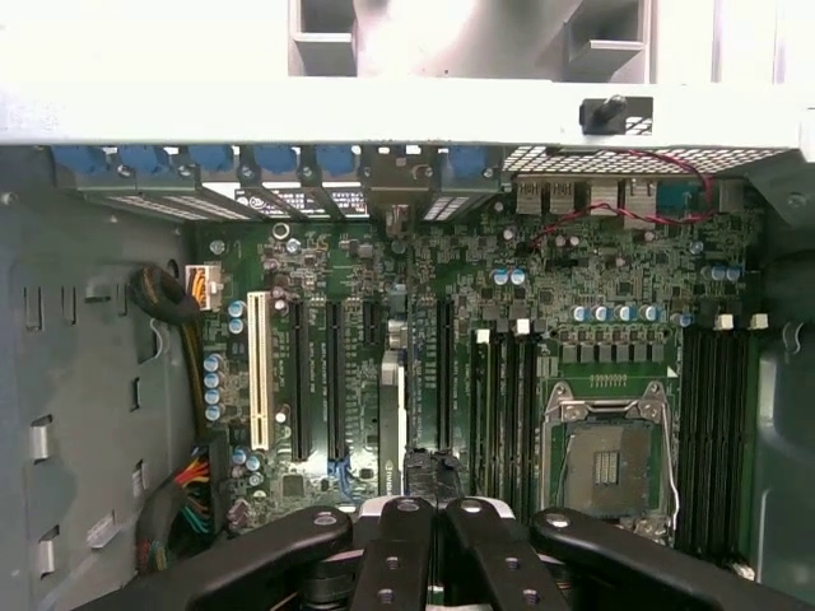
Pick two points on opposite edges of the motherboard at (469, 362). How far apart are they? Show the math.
True size ~ 27.5 cm
Edge pixels: (205, 356), (683, 368)
Apparent size = sqrt((683 - 205)**2 + (368 - 356)**2) = 478 px
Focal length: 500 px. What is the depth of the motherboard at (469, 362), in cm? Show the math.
Depth = focal length * true size / apparent size = 500 * 27.5 / 478 = 28.8 cm
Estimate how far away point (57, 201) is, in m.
0.169
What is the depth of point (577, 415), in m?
0.285
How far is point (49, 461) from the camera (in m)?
0.165
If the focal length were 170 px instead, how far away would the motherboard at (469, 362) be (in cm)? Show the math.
Depth = focal length * true size / apparent size = 170 * 27.5 / 478 = 9.8 cm
